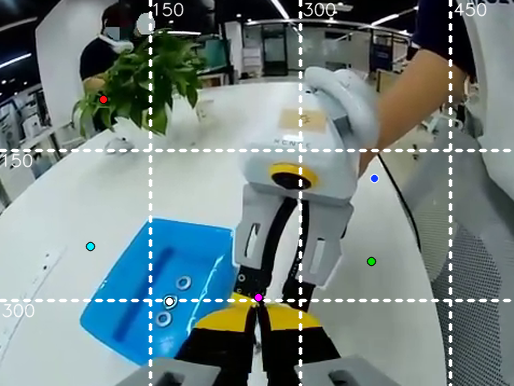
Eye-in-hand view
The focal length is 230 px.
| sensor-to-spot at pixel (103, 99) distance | 45.4cm |
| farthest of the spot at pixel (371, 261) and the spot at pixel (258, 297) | the spot at pixel (371, 261) |
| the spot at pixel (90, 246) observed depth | 30.7cm |
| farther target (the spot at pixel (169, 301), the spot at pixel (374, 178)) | the spot at pixel (374, 178) |
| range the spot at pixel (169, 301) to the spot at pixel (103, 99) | 52.1cm |
